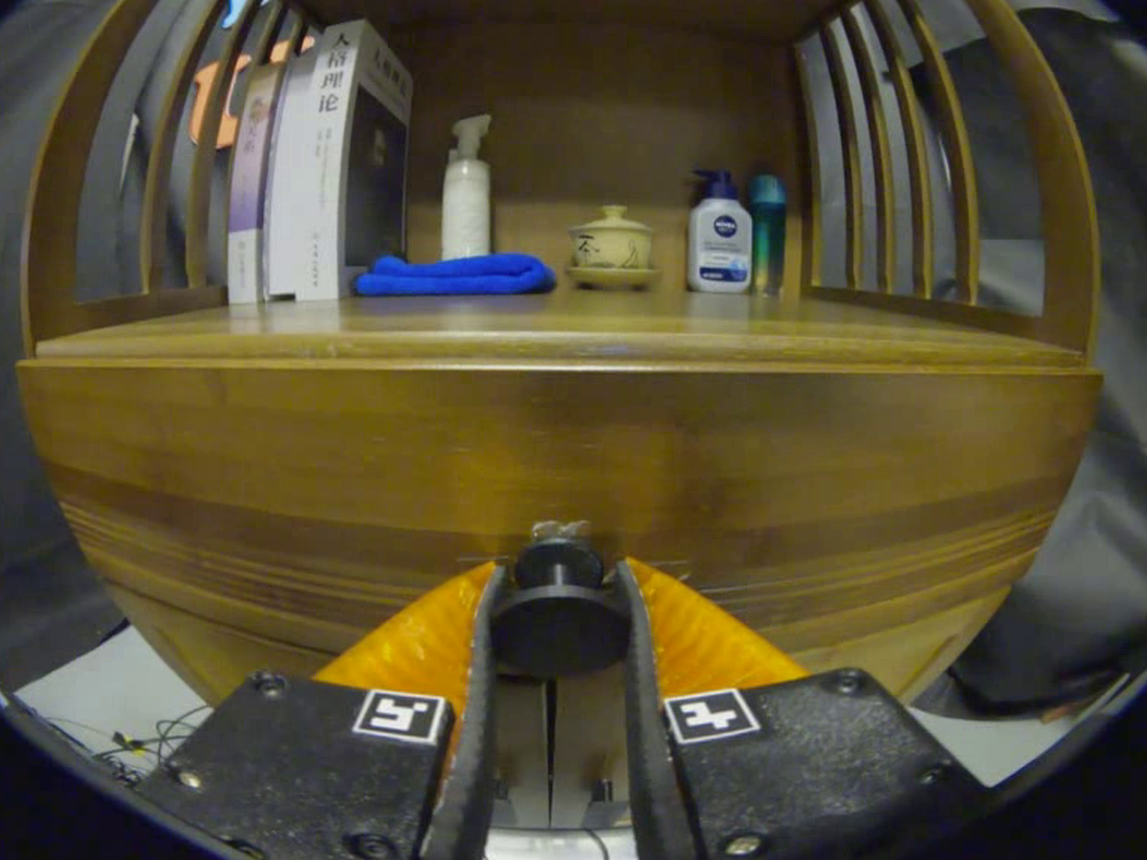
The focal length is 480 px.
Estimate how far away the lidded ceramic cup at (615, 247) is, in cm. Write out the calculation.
Actual span ≈ 6.9 cm
Edge pixels: (572, 246), (651, 248)
Span in the image = √((651 - 572)² + (248 - 246)²) = 79 px
Depth = focal length × actual span / span in the image = 480 × 6.9 / 79 = 41.9 cm
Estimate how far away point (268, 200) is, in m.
0.292
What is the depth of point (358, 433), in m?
0.130
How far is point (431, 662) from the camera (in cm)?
8.4
